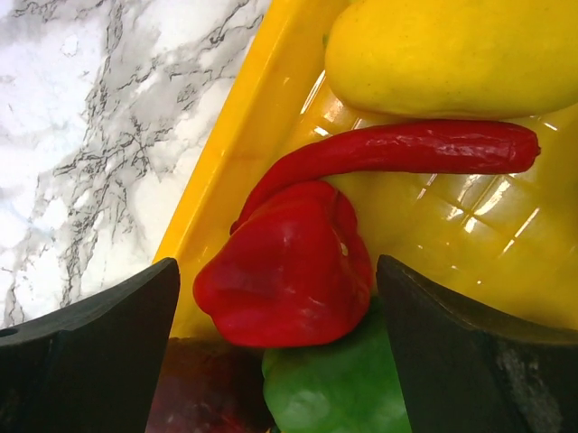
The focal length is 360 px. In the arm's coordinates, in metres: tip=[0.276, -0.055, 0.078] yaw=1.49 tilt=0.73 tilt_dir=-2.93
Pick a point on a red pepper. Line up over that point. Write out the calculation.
Red pepper: pixel (289, 262)
Going straight down, the gripper lands at: (276, 265)
Gap right in the image ≈ 0.007 m
Gap up in the image ≈ 0.003 m
Image right, in the arm's axes = (cos(yaw), sin(yaw)) = (cos(1.49), sin(1.49)) = (0.081, 0.997)
Image up, in the arm's axes = (-sin(yaw), cos(yaw)) = (-0.997, 0.081)
Move = gap right × image right + gap up × image up = 0.007 × (0.081, 0.997) + 0.003 × (-0.997, 0.081) = (-0.002, 0.007) m
Target = tip + move = (0.276, -0.055) + (-0.002, 0.007) = (0.274, -0.048) m
Distance to move = √((-0.002)² + 0.007²) = 0.007 m
Already lined up (within 0.02 m)? 0.007 < 0.02, so yes
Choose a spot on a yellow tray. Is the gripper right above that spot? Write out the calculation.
Yellow tray: pixel (237, 145)
Going straight down, the gripper lands at: (276, 265)
Gap right in the image ≈ -0.018 m
Gap up in the image ≈ 0.050 m
Image right, in the arm's axes = (cos(yaw), sin(yaw)) = (cos(1.49), sin(1.49)) = (0.081, 0.997)
Image up, in the arm's axes = (-sin(yaw), cos(yaw)) = (-0.997, 0.081)
Move = gap right × image right + gap up × image up = -0.018 × (0.081, 0.997) + 0.050 × (-0.997, 0.081) = (-0.051, -0.014) m
Target = tip + move = (0.276, -0.055) + (-0.051, -0.014) = (0.225, -0.069) m
Distance to move = √((-0.051)² + (-0.014)²) = 0.053 m
Lined up (within 0.02 m)? 0.053 ≥ 0.02, so no
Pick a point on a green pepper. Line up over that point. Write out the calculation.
Green pepper: pixel (334, 383)
Going straight down, the gripper lands at: (276, 265)
Gap right in the image ≈ 0.025 m
Gap up in the image ≈ -0.051 m
Image right, in the arm's axes = (cos(yaw), sin(yaw)) = (cos(1.49), sin(1.49)) = (0.081, 0.997)
Image up, in the arm's axes = (-sin(yaw), cos(yaw)) = (-0.997, 0.081)
Move = gap right × image right + gap up × image up = 0.025 × (0.081, 0.997) + (-0.051) × (-0.997, 0.081) = (0.053, 0.021) m
Target = tip + move = (0.276, -0.055) + (0.053, 0.021) = (0.329, -0.034) m
Distance to move = √(0.053² + 0.021²) = 0.057 m
Already lined up (within 0.02 m)? 0.057 ≥ 0.02, so no
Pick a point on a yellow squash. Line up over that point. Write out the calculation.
Yellow squash: pixel (452, 54)
Going straight down, the gripper lands at: (276, 265)
Gap right in the image ≈ 0.066 m
Gap up in the image ≈ 0.080 m
Image right, in the arm's axes = (cos(yaw), sin(yaw)) = (cos(1.49), sin(1.49)) = (0.081, 0.997)
Image up, in the arm's axes = (-sin(yaw), cos(yaw)) = (-0.997, 0.081)
Move = gap right × image right + gap up × image up = 0.066 × (0.081, 0.997) + 0.080 × (-0.997, 0.081) = (-0.074, 0.072) m
Target = tip + move = (0.276, -0.055) + (-0.074, 0.072) = (0.202, 0.017) m
Distance to move = √((-0.074)² + 0.072²) = 0.103 m
Already lined up (within 0.02 m)? 0.103 ≥ 0.02, so no
